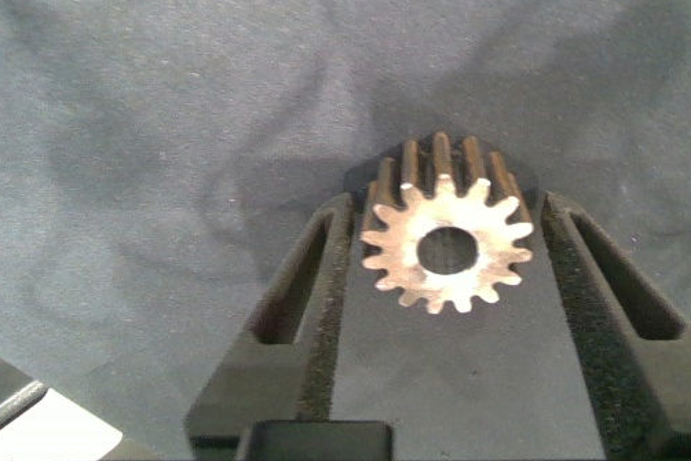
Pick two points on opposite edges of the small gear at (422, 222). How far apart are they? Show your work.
True size ≈ 3.8 cm
Edge pixels: (362, 222), (530, 222)
Apparent size = 530 - 362 = 168 px
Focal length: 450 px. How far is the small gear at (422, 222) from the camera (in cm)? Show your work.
Distance = focal length · true size / apparent size = 450 · 3.8 / 168 = 10.2 cm
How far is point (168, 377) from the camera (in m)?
0.179
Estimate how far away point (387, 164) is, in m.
0.119
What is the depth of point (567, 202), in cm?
11.9
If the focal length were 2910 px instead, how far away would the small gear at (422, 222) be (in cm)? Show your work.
Distance = focal length · true size / apparent size = 2910 · 3.8 / 168 = 65.8 cm
